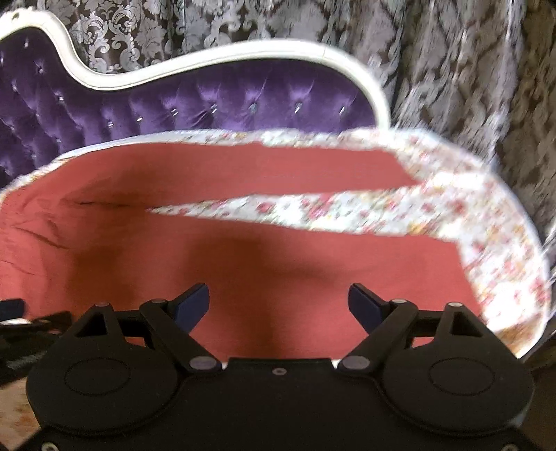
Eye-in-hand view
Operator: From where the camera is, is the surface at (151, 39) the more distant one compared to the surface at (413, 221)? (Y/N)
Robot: Y.
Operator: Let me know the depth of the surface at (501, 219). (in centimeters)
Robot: 35 centimetres.
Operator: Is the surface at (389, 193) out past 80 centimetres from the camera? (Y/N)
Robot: N.
